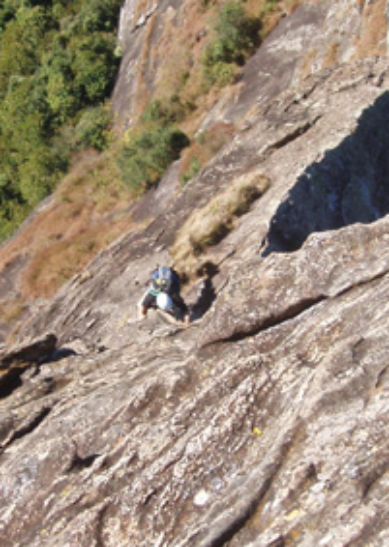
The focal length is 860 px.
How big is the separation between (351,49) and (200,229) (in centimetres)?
2231

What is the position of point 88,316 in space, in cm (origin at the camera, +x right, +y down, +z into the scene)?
(-248, 99, 2003)

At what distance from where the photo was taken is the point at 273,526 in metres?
8.55

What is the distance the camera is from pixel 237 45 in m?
47.9

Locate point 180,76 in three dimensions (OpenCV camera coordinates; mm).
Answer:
(-813, -11690, 51473)

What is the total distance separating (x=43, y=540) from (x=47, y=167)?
1890 inches

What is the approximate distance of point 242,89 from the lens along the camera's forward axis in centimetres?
4552

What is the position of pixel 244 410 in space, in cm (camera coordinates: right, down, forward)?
(58, 159, 998)

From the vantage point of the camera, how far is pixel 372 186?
1915 centimetres

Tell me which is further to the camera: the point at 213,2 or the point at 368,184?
the point at 213,2

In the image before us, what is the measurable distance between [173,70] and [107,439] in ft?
145

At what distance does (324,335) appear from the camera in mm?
10504

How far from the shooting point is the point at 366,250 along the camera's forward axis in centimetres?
1184

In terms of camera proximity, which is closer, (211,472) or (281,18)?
(211,472)

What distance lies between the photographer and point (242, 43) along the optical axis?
157 ft

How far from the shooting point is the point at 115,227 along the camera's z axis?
4315cm

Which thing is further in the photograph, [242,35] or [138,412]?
[242,35]

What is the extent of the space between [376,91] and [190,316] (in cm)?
800

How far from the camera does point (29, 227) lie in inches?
1928

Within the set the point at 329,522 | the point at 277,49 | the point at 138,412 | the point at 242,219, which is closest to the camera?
the point at 329,522

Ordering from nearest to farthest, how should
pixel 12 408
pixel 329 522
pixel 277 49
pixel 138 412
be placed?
pixel 329 522, pixel 138 412, pixel 12 408, pixel 277 49

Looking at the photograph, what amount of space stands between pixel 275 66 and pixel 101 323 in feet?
94.5

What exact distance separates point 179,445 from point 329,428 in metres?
1.82
